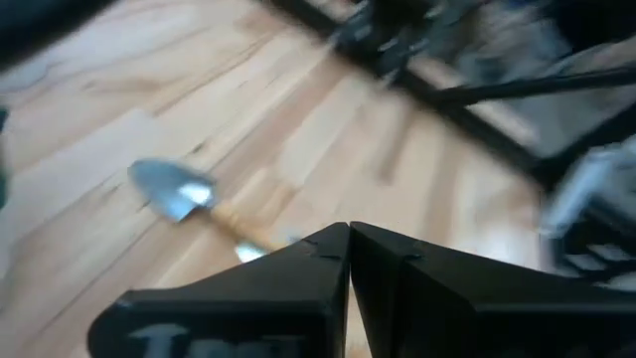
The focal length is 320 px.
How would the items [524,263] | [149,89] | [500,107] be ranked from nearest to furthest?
[149,89]
[524,263]
[500,107]

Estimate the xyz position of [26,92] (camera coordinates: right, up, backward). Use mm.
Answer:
(-251, 76, -273)

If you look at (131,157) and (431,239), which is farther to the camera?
(431,239)

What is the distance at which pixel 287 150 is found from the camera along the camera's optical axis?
1.178 feet

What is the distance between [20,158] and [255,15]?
38.3cm

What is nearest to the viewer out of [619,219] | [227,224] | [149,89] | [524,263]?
[227,224]

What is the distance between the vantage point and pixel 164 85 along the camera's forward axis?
34.2 centimetres

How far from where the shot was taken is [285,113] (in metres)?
0.39

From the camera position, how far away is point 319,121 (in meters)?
0.41

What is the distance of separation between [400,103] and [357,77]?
8.3cm

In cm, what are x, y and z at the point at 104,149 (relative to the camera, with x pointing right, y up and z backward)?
(-18.3, 2.8, -27.2)

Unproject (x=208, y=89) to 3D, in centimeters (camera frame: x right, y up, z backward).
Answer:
(-12.7, 10.4, -36.4)

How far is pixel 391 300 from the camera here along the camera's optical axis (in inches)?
2.78

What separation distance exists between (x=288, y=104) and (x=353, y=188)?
136 mm

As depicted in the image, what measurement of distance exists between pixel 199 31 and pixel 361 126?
249 mm

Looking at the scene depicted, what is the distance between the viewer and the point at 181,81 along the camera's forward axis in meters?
0.35

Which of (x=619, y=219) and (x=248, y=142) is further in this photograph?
(x=619, y=219)

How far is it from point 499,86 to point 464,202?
0.20m

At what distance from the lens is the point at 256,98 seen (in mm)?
388

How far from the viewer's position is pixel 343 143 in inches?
15.96

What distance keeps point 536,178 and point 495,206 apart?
0.14 metres

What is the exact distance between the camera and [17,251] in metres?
0.21

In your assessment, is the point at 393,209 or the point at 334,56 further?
the point at 334,56
